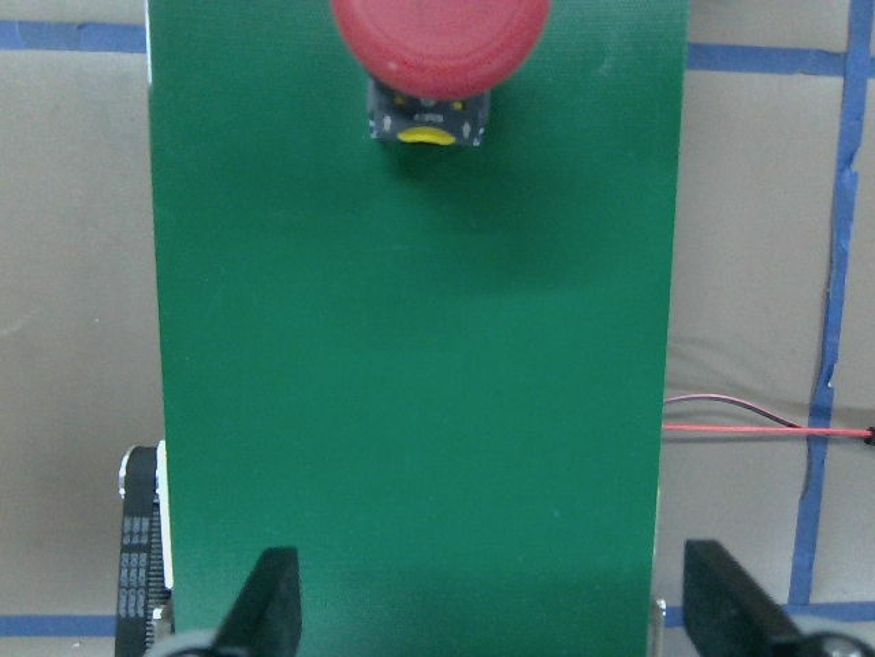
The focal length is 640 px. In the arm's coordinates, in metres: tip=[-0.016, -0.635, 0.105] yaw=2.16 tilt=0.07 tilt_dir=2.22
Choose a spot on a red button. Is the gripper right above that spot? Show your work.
Red button: pixel (442, 34)
Spot straight below the gripper: (471, 505)
Offset right in the image: about -0.011 m
Offset up in the image: about 0.117 m
Image right, in the arm's axes = (cos(yaw), sin(yaw)) = (cos(2.16), sin(2.16)) = (-0.556, 0.831)
Image up, in the arm's axes = (-sin(yaw), cos(yaw)) = (-0.831, -0.556)
Move = offset right * image right + offset up * image up = -0.011 * (-0.556, 0.831) + 0.117 * (-0.831, -0.556) = (-0.091, -0.074) m
Target = tip + move = (-0.016, -0.635) + (-0.091, -0.074) = (-0.107, -0.709) m
Distance to move = sqrt((-0.091)^2 + (-0.074)^2) = 0.117 m
Lined up (within 0.02 m)? 0.117 >= 0.02, so no
